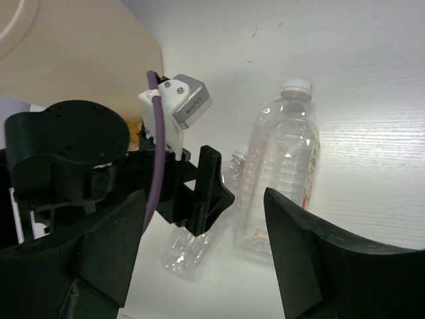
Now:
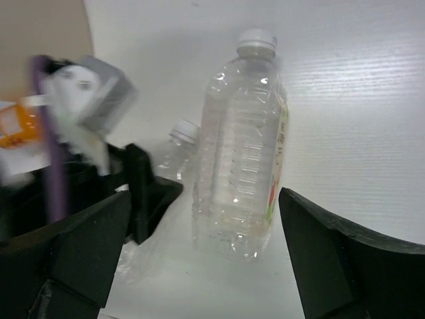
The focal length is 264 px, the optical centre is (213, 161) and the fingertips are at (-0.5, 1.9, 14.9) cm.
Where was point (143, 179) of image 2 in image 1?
[213, 174]
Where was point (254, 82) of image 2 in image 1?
[293, 116]
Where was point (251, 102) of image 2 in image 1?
[290, 130]
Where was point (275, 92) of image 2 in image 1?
[309, 124]
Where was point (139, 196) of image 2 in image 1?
[205, 188]
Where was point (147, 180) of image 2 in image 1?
[215, 177]
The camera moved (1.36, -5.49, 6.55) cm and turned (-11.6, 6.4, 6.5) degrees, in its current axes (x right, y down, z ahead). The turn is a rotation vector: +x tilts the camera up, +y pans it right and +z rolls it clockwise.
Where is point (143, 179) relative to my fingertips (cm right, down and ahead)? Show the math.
In image 1: (213, 174)
Lens distortion: small
Without the rotation = (213, 174) rotated by (11.6, -6.4, -6.5) degrees = (182, 122)
Disparity in y = 122 - 179 = -57 px
Pixels from centre = 122 - 161 = -39 px
Depth = (focal length × move down - pixels from centre × move ahead) / disparity = (264 × (-5.49) - (-39) × 6.55) / (-57) = (-1449.36 - (-255.45)) / (-57) = -1193.91 / (-57) = 20.9 cm
Right of the camera = (x - centre x) × depth / focal length = (143 - 213) × 20.9 / 264 = -5.5 cm
Down from the camera = (y - centre y) × depth / focal length = (179 - 161) × 20.9 / 264 = 1.4 cm
From the fingertips = (right, down, depth) - fingertips = (-5.5, 1.4, 20.9) - (-0.5, 1.9, 14.9) = (-5.0, -0.5, 6.0) cm
Would closing now pinch that exact spot? no
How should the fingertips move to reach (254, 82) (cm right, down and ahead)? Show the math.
In image 1: (293, 116)
Lens distortion: small
Without the rotation = (293, 116) rotated by (11.6, -6.4, -6.5) degrees = (257, 53)
Disparity in y = 53 - 82 = -29 px
Pixels from centre = 53 - 161 = -108 px
Depth = (focal length × move down - pixels from centre × move ahead) / disparity = (264 × (-5.49) - (-108) × 6.55) / (-29) = (-1449.36 - (-707.4)) / (-29) = -741.96 / (-29) = 25.6 cm
Right of the camera = (x - centre x) × depth / focal length = (254 - 213) × 25.6 / 264 = 4.0 cm
Down from the camera = (y - centre y) × depth / focal length = (82 - 161) × 25.6 / 264 = -7.7 cm
From the fingertips = (right, down, depth) - fingertips = (4.0, -7.7, 25.6) - (-0.5, 1.9, 14.9) = (4.5, -9.6, 10.7) cm
Would closing now pinch that exact spot? no
